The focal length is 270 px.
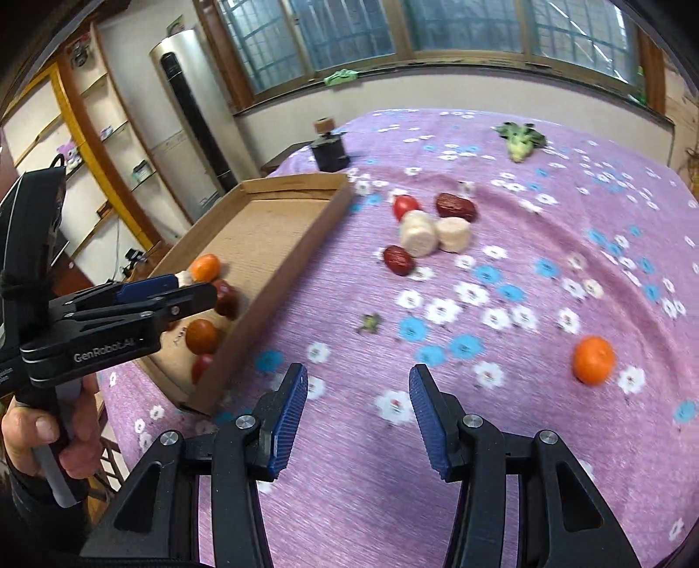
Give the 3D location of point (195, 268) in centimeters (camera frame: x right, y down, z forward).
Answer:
(-18.4, -3.7, 26.7)

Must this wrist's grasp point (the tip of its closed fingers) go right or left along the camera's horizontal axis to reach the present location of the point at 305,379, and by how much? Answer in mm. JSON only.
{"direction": "left", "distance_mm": 24}

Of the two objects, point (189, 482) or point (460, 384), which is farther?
point (460, 384)

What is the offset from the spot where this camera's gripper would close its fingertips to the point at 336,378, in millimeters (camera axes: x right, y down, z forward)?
(-15, 18, 55)

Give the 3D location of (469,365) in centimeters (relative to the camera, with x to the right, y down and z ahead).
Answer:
(7.5, 4.3, 16.5)

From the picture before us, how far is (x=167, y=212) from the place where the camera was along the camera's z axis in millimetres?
1640

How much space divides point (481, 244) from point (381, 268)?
98 mm

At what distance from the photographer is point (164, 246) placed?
60.91 inches

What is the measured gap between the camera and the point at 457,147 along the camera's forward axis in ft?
1.24

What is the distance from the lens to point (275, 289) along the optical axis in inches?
8.97

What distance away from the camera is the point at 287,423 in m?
0.08

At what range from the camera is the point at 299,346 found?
210 millimetres

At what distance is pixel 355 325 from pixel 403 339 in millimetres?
40

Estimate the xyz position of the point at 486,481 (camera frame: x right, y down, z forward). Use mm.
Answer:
(33, 45, 51)

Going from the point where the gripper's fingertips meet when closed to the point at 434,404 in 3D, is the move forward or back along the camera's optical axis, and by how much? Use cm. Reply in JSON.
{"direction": "back", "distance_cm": 4.2}

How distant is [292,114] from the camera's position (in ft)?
4.68

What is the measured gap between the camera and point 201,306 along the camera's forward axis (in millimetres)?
154

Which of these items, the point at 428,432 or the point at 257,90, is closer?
the point at 428,432

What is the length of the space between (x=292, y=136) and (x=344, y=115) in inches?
18.70

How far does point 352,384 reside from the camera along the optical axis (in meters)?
0.18

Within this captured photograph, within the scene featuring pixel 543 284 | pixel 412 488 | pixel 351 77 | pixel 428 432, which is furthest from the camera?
pixel 351 77

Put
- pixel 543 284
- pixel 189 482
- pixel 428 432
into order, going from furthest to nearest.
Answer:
pixel 543 284 → pixel 428 432 → pixel 189 482

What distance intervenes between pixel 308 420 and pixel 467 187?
27.9 centimetres

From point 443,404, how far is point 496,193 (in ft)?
0.80

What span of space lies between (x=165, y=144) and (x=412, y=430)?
229.1 cm

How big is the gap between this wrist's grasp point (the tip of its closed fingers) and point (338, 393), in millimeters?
57

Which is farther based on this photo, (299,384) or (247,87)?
(247,87)
